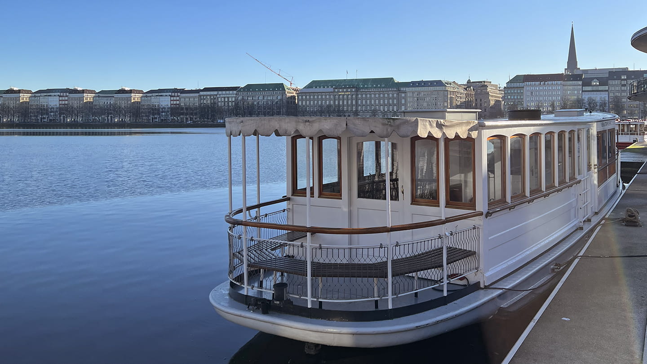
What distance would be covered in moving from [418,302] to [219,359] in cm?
355

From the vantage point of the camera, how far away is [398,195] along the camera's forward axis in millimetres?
8852

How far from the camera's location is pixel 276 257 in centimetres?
812

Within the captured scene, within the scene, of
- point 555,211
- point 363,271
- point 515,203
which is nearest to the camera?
point 363,271

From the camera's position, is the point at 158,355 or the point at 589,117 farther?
the point at 589,117

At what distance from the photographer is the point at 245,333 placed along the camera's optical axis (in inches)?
408

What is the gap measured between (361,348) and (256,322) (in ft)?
6.70

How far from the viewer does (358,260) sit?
8.59 m

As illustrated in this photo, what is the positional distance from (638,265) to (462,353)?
154 inches

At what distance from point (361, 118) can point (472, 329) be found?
4081 millimetres

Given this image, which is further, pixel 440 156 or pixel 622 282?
pixel 622 282

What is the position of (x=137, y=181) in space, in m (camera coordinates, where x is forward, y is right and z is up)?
(36.38, -11.57, 0.04)

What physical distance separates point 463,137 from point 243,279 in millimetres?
3599

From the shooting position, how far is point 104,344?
995cm

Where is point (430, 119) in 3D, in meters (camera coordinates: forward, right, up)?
(7.15, 1.30, 0.76)

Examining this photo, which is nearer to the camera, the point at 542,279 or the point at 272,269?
the point at 272,269

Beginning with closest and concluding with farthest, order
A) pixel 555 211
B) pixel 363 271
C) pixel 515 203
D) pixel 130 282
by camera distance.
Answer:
pixel 363 271, pixel 515 203, pixel 555 211, pixel 130 282

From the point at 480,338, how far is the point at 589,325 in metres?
1.71

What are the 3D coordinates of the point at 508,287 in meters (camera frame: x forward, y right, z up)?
(8.55, 2.70, -1.55)

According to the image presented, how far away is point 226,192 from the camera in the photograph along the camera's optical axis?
30562mm

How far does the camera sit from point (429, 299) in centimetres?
780

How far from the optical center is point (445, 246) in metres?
7.63

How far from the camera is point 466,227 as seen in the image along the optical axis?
27.1 feet
